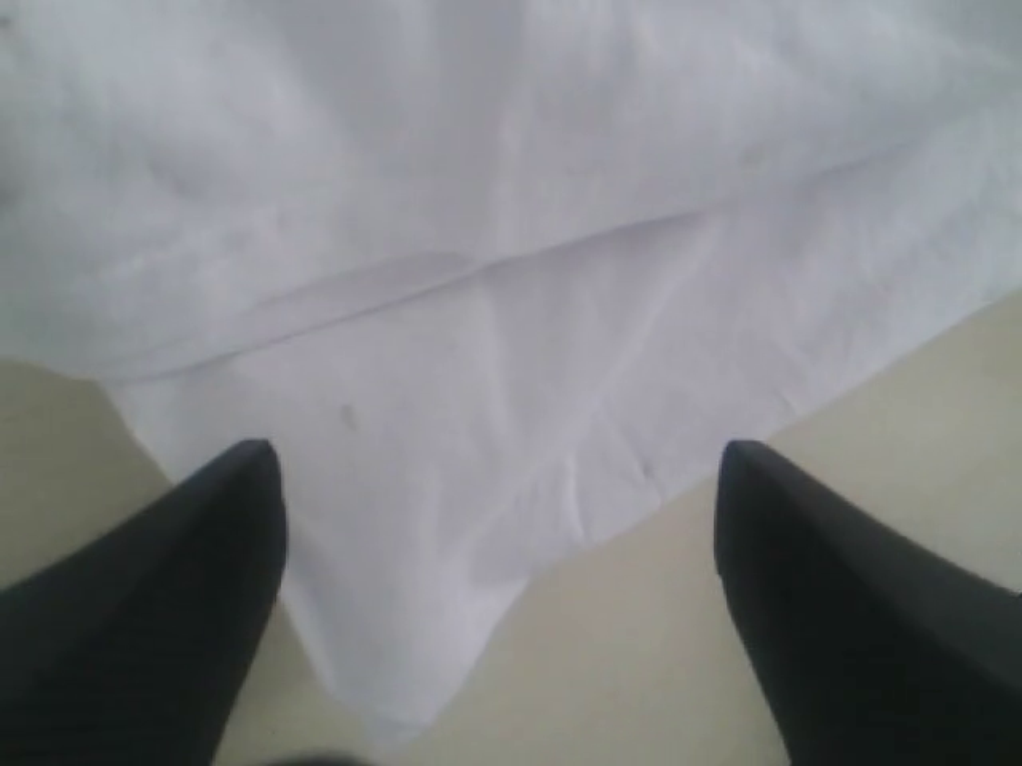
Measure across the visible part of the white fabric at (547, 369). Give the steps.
Actual size ≈ 22.4 cm
Endpoints: (61, 369), (877, 369)
Size in the image = 877 - 61 = 816 px
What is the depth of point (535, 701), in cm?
23.9
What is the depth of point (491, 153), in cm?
17.9
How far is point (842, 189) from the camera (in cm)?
22.1
